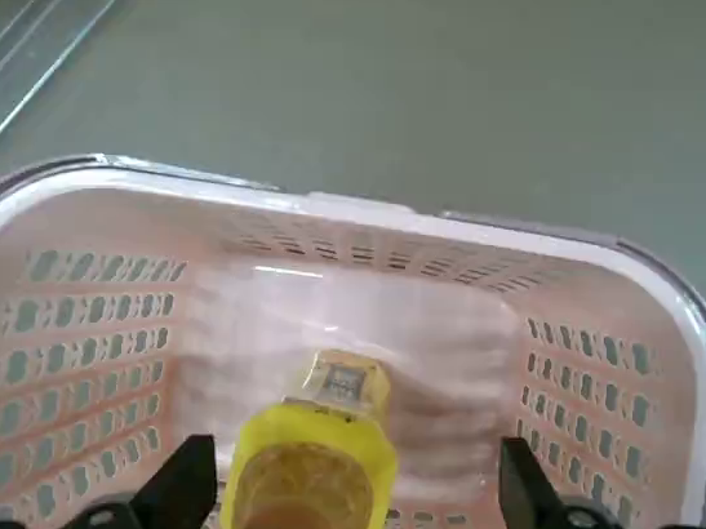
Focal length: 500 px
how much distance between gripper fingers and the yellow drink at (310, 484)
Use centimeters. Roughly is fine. about 2 cm
